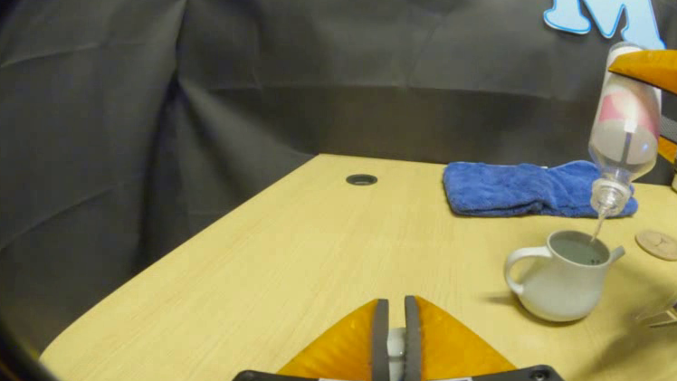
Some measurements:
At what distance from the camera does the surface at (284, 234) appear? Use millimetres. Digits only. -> 342
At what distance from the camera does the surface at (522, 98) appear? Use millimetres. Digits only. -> 469
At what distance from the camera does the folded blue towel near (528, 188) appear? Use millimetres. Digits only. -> 362
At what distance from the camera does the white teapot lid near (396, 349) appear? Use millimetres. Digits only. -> 91
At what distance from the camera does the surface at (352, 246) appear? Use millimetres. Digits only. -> 316
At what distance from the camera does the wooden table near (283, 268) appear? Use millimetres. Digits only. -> 281
